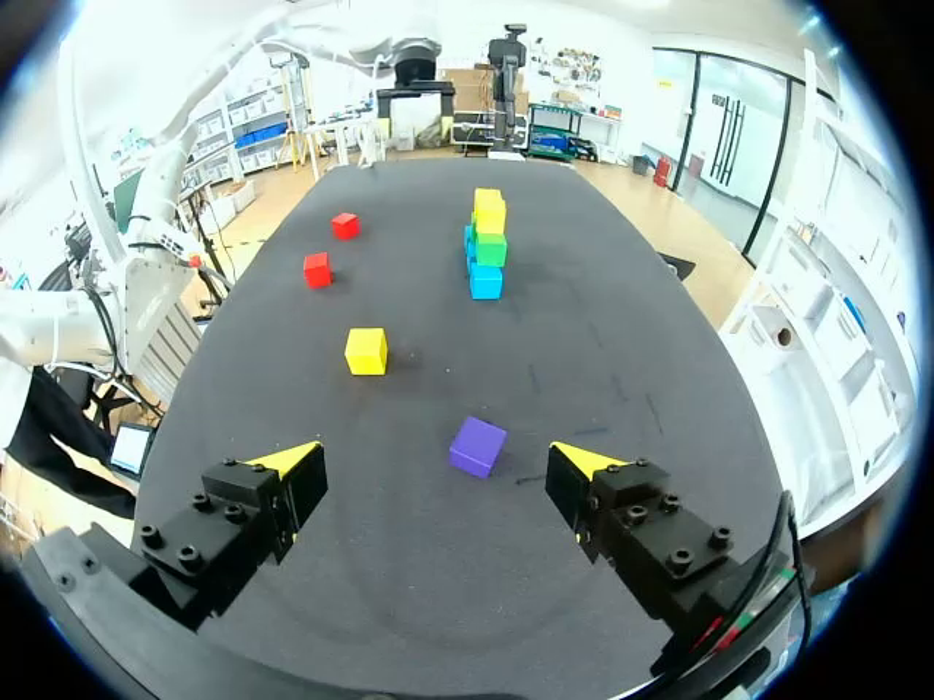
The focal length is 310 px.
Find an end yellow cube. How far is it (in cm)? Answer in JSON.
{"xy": [368, 349], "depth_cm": 24.9}
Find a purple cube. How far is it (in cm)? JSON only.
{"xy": [477, 444], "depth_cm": 19.3}
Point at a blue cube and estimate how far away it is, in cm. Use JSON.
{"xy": [485, 277], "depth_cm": 31.8}
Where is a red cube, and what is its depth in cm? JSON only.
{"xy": [345, 225], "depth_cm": 41.7}
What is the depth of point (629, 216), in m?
2.24
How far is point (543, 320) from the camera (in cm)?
31.3
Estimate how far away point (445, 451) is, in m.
0.22
